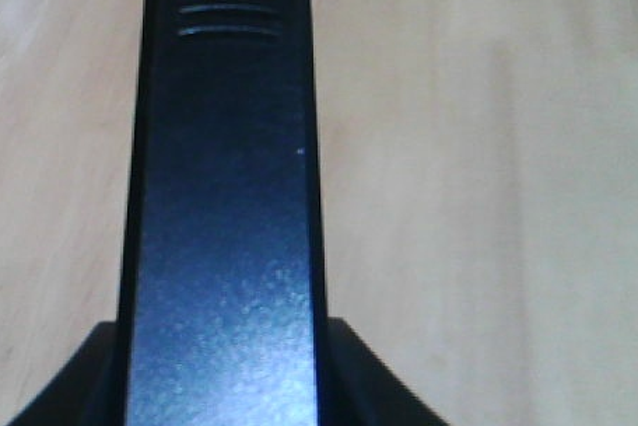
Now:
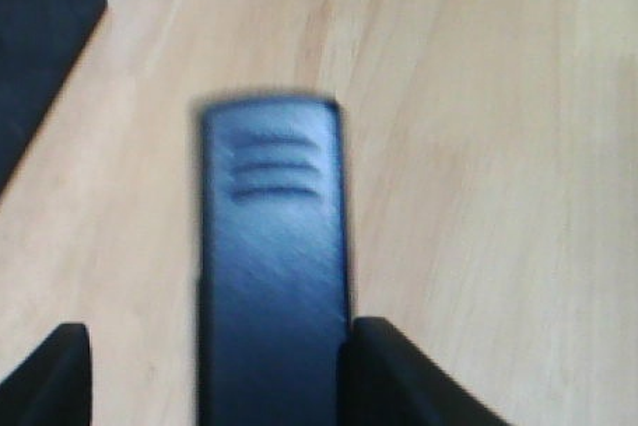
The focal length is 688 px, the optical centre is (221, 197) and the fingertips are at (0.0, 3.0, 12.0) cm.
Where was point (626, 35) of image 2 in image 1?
[498, 19]
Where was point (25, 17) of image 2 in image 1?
out of view
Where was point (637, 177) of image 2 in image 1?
[513, 147]
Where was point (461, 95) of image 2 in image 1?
[341, 73]
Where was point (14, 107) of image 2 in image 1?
out of view
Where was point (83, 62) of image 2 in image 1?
out of view
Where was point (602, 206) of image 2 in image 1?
[480, 175]
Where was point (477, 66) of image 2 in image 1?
[357, 46]
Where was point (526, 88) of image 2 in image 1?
[404, 67]
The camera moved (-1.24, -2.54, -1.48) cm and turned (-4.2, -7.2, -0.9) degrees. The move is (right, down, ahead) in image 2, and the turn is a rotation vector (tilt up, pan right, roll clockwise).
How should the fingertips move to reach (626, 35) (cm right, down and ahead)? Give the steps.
Same point in image 1: (498, 19)
Lens distortion: small
Without the rotation = (498, 19) rotated by (4.2, 7.2, 0.9) degrees = (616, -44)
Shift in y = -44 - 35 = -79 px
Pixels from centre = -44 - 197 = -241 px
Depth = (focal length * move down - pixels from centre * move ahead) / shift = (688 * (-2.54) - (-241) * (-1.48)) / (-79) = (-1747.52 - 356.68) / (-79) = -2104.2 / (-79) = 26.6 cm
Right of the camera: about 15.4 cm
Down from the camera: about -6.3 cm
From the fingertips = (right, down, depth) - fingertips = (15.4, -6.3, 26.6) - (0.0, 3.0, 12.0) = (15.4, -9.3, 14.6) cm
Between the fingers? no
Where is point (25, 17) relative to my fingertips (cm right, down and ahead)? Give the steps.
Same point in image 1: out of view, so can't triangulate
Estimated depth: about 30.6 cm
Right of the camera = (x - centre x) * depth / focal length = (25 - 221) * 30.6 / 688 = -8.7 cm
Down from the camera = (y - centre y) * depth / focal length = (17 - 197) * 30.6 / 688 = -8.0 cm
From the fingertips = (right, down, depth) - fingertips = (-8.7, -8.0, 30.6) - (0.0, 3.0, 12.0) = (-8.7, -11.0, 18.6) cm
Between the fingers? no
